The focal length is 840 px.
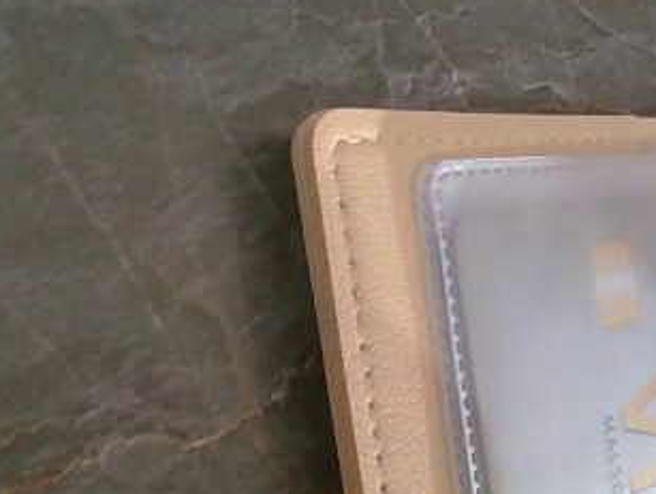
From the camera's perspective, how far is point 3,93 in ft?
0.267

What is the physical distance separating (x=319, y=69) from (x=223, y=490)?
0.157 ft

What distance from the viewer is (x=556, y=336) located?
100mm

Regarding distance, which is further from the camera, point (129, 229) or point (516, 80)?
point (516, 80)

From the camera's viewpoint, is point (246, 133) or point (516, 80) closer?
point (246, 133)

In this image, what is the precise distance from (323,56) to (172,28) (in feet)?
0.058

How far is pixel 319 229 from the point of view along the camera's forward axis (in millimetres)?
86

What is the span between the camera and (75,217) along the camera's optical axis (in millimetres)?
83

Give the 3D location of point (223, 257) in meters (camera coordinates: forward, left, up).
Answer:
(0.090, 0.011, -0.001)

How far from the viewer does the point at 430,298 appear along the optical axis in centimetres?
9.2

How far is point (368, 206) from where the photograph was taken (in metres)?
0.089

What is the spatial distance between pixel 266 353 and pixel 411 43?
0.140ft

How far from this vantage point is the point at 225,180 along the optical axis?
0.091 meters

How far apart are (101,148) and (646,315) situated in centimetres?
7.1

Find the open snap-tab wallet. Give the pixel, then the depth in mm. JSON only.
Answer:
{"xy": [364, 264], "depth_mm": 88}

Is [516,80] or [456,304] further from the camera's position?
[516,80]

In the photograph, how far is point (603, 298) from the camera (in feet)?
0.345

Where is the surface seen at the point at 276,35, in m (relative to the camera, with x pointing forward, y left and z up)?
(0.097, 0.005, 0.023)
